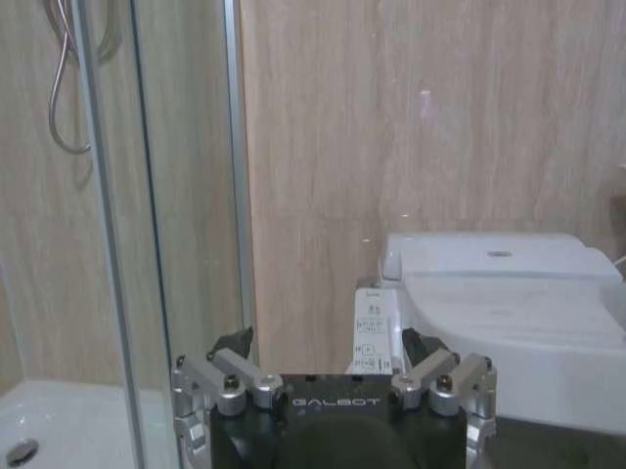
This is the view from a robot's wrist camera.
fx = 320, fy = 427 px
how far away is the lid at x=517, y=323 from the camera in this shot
50.3 cm

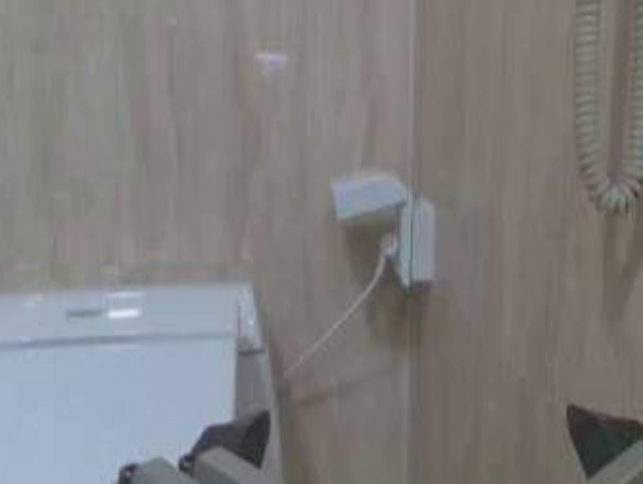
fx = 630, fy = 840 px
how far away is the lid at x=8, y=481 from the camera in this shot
61.2 cm

